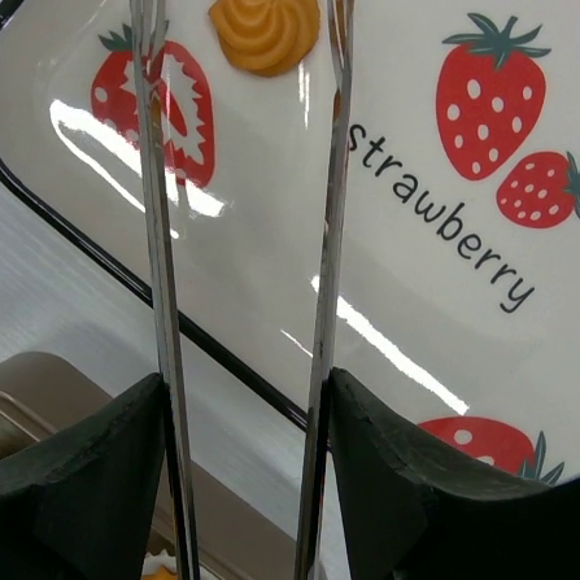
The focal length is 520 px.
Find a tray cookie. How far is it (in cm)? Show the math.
Location: (264, 33)
Edge pixels: (218, 38), (317, 38)
Size in pixels = 317 - 218 = 99 px
Actual size ~ 3.8 cm
Distance from the camera = focal length * actual size / size in pixels = 520 * 3.8 / 99 = 20.0 cm
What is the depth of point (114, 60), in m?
0.194
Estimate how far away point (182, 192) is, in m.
0.204
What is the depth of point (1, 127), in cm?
19.5
